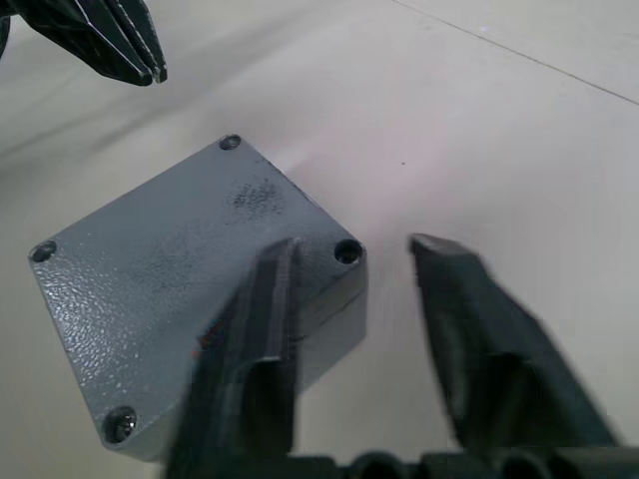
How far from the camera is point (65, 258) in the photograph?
113 mm

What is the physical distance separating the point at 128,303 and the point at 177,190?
0.038 meters

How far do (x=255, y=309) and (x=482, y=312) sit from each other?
42mm

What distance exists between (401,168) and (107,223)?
0.136 metres

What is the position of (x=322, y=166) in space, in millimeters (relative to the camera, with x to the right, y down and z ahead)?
(2, -38, 207)

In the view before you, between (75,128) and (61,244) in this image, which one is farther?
(75,128)

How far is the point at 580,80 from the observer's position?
0.227 m

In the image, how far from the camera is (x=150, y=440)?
0.089 meters

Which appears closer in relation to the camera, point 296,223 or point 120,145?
point 296,223

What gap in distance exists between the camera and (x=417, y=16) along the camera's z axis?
28.3 cm

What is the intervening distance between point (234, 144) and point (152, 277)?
53 millimetres

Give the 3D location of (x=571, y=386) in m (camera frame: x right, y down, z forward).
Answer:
(0.040, 0.023, 0.062)

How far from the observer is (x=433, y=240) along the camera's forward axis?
4.07 inches

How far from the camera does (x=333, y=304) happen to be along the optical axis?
110 mm

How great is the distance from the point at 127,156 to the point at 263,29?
143 millimetres

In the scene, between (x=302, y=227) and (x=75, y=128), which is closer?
(x=302, y=227)

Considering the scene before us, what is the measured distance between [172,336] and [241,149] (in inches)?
2.55

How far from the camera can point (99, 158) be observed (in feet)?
0.782

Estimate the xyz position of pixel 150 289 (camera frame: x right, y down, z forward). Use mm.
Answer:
(-45, 14, 106)

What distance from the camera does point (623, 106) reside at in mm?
207

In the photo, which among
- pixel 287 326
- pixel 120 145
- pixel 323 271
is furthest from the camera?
pixel 120 145

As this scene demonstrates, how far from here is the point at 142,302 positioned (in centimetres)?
10.4

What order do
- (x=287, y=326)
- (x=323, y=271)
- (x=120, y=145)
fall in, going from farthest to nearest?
1. (x=120, y=145)
2. (x=323, y=271)
3. (x=287, y=326)
